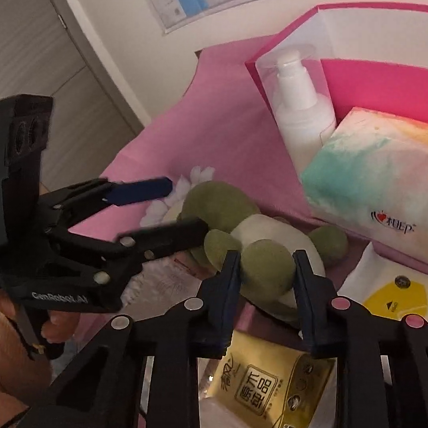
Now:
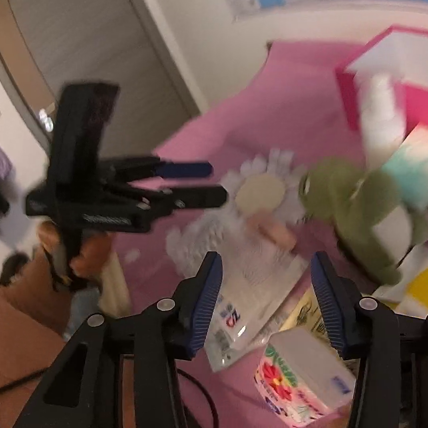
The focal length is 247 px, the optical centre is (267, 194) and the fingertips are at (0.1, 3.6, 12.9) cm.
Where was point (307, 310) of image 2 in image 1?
[230, 369]
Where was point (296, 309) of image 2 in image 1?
[220, 368]
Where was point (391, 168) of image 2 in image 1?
[317, 169]
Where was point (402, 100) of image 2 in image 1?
[324, 82]
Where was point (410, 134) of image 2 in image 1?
[342, 121]
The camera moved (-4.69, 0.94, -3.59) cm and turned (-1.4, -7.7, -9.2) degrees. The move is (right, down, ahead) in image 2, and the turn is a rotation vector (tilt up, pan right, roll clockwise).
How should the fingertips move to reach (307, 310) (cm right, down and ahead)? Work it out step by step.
Match in image 1: (230, 369)
Lens distortion: too large to triangulate
Estimated depth ≈ 15.2 cm
Right of the camera ≈ 2.7 cm
Down from the camera ≈ 7.9 cm
From the fingertips = (right, down, depth) − fingertips = (2.7, 7.9, 15.2) − (0.1, 3.6, 12.9) = (2.6, 4.3, 2.3) cm
Between the fingers? no
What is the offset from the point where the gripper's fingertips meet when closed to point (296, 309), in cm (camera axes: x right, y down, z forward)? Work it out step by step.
Match in image 1: (220, 368)
Lens distortion: too large to triangulate
Estimated depth ≈ 16.0 cm
Right of the camera ≈ 2.1 cm
Down from the camera ≈ 8.1 cm
From the fingertips = (right, down, depth) − fingertips = (2.1, 8.1, 16.0) − (0.1, 3.6, 12.9) = (2.0, 4.5, 3.1) cm
Between the fingers? no
